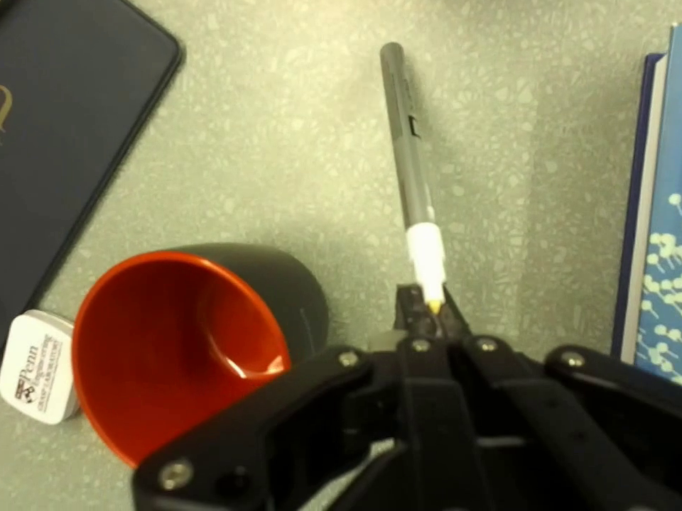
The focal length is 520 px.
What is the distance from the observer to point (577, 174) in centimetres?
22.3

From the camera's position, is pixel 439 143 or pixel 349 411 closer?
pixel 349 411

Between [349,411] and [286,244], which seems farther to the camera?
[286,244]

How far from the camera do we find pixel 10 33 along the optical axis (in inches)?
10.43

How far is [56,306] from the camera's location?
0.30 metres

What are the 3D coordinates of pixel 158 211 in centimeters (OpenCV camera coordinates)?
(-9.7, -2.3, 27.3)

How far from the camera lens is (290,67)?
0.24 m

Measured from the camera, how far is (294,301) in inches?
7.97

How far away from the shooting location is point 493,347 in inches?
5.03

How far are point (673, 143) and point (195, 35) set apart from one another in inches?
8.25

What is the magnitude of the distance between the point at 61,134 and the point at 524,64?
23.1 centimetres

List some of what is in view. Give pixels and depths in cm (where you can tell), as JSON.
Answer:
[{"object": "pen", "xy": [405, 143]}, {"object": "mug cup", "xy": [174, 355], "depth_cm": 24.7}]

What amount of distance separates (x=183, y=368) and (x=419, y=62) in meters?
0.18

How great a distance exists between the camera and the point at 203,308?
0.867 ft

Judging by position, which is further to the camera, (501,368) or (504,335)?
(504,335)

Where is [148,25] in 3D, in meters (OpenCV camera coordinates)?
(-0.095, -0.113, 0.253)

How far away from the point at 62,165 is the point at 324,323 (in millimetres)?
167

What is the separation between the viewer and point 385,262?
9.77 inches
